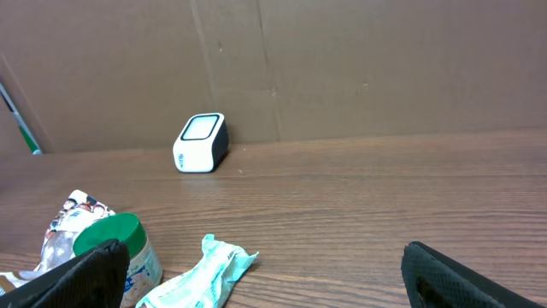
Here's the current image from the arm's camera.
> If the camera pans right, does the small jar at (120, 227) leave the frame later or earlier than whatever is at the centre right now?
earlier
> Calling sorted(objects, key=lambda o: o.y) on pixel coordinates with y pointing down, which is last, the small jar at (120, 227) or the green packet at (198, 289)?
the green packet
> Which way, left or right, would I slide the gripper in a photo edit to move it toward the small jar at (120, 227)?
left
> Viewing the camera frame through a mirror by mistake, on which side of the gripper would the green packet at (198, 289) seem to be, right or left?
right
